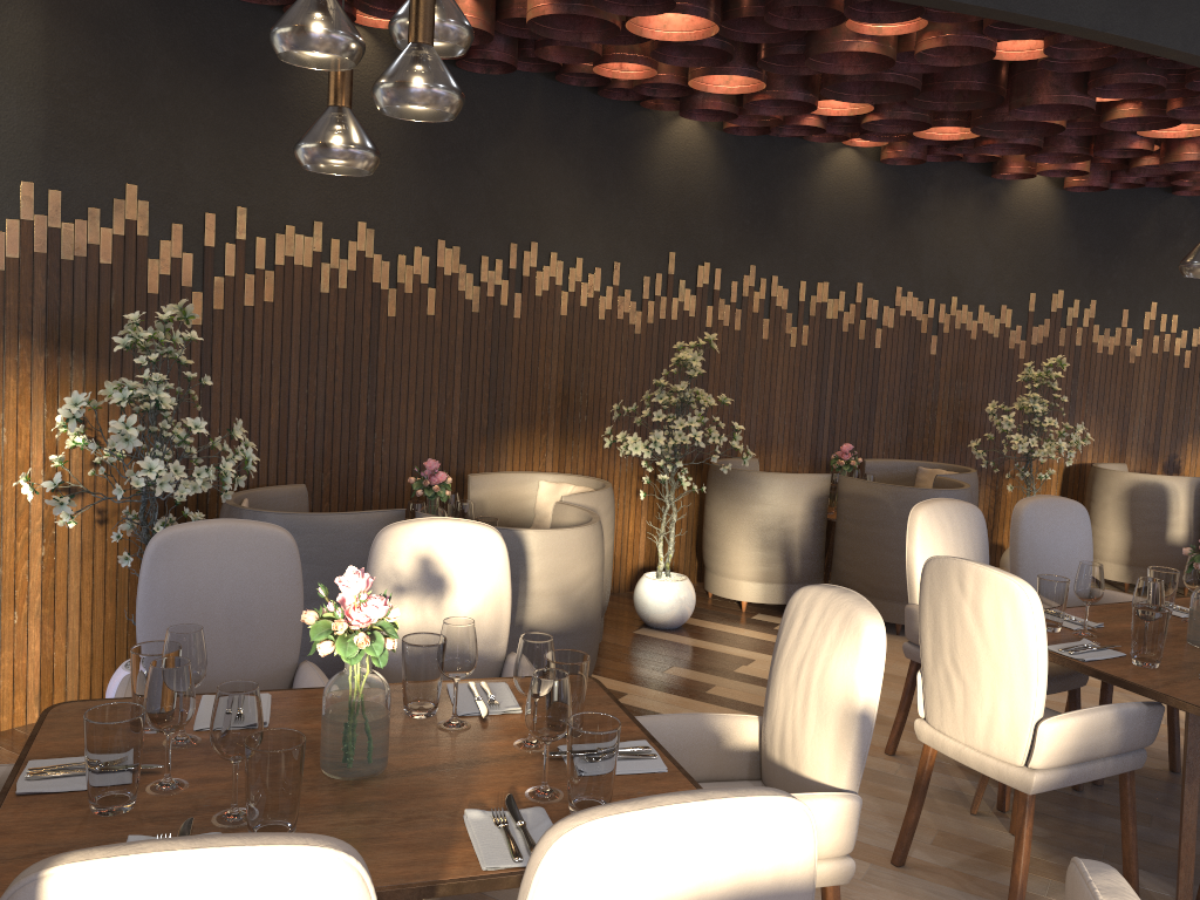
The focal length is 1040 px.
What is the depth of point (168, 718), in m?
1.915
